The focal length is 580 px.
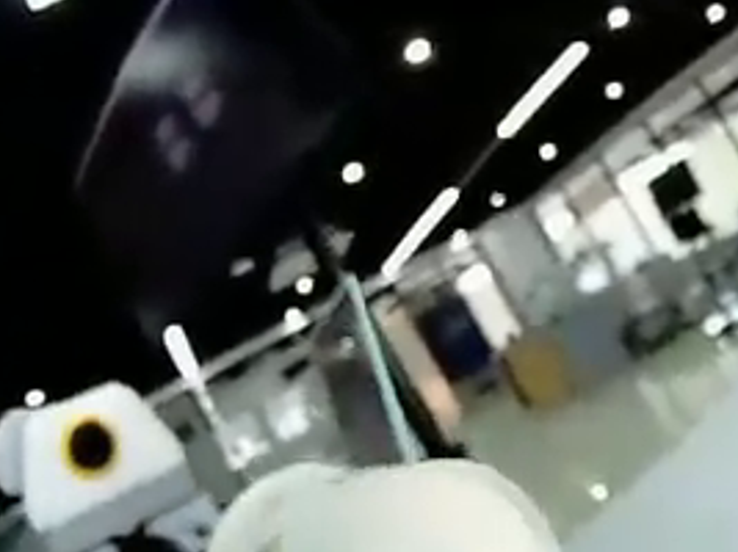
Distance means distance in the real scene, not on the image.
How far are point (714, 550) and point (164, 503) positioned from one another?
457 millimetres

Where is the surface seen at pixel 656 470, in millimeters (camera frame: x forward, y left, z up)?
(670, -378, -239)

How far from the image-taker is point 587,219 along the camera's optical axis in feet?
17.843

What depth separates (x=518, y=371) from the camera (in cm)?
540.0

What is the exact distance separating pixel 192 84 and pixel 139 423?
1.879ft

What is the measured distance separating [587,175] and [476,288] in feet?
5.242

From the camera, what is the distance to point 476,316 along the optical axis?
18.730ft

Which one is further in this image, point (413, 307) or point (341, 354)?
point (413, 307)

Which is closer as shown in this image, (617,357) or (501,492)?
(501,492)

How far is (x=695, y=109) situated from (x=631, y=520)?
18.690 ft

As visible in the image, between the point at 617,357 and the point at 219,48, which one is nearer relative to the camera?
the point at 219,48

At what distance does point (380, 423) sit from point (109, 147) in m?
0.611

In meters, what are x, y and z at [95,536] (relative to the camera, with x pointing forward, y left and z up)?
(0.216, 0.121, -0.106)

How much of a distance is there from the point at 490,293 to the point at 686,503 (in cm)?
521.3

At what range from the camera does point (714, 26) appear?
14.721 ft

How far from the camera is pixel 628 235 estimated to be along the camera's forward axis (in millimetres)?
5296

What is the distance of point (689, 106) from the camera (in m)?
5.074

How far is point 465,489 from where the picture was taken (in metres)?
0.107

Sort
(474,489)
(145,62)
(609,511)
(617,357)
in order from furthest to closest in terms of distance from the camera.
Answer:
1. (617,357)
2. (145,62)
3. (609,511)
4. (474,489)

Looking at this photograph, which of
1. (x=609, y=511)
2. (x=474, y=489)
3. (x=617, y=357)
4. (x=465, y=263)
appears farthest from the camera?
(x=465, y=263)

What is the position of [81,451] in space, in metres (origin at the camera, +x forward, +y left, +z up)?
(0.222, 0.125, -0.069)

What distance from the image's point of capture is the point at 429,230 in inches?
232.80

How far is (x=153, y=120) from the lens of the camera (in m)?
0.772
